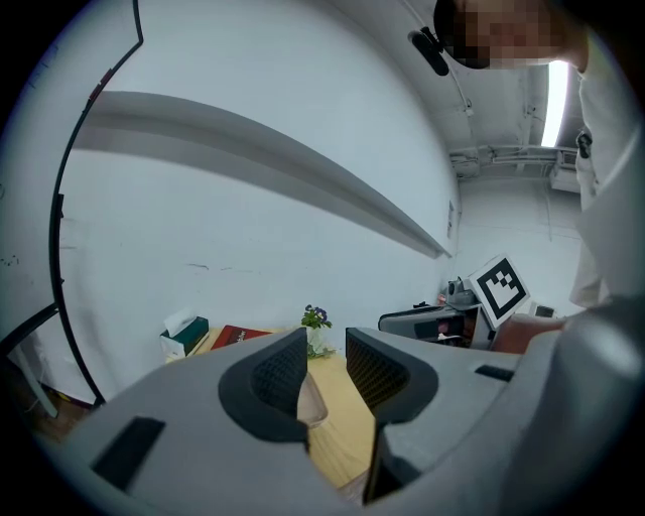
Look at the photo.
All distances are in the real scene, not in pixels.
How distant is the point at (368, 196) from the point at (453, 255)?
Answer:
262.6 cm.
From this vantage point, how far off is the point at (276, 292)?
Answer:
64.2 cm.
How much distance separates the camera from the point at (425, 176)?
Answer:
110.4 cm.
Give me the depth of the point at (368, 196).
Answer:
78.3 cm.
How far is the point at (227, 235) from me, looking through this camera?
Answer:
49.8 cm.
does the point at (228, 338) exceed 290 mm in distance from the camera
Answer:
Yep.
